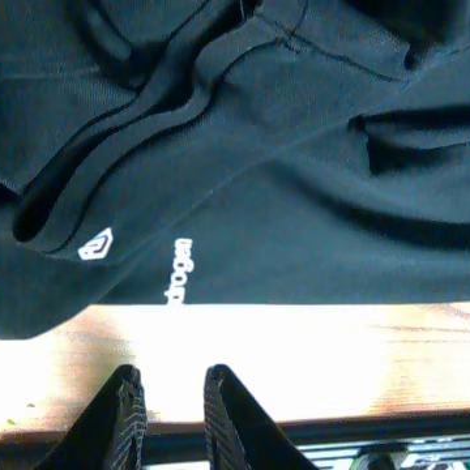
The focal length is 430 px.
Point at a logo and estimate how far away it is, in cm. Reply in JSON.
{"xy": [94, 250], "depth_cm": 19.5}
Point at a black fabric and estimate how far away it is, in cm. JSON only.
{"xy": [303, 152], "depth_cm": 19.5}
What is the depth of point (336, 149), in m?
0.190
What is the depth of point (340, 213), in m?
0.225
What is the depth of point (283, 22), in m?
0.141
